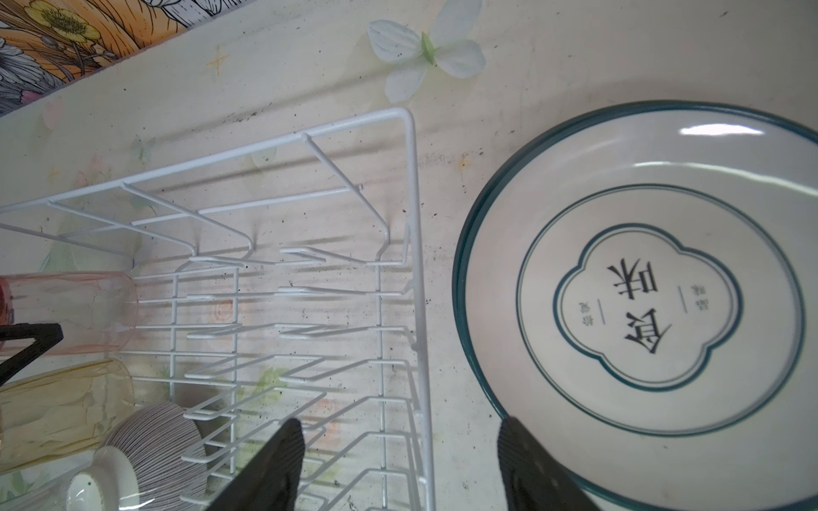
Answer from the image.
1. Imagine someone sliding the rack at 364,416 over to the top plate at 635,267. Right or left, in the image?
Right.
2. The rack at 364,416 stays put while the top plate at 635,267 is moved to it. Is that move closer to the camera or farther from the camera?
Farther.
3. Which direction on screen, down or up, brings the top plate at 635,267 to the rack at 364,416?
Down.
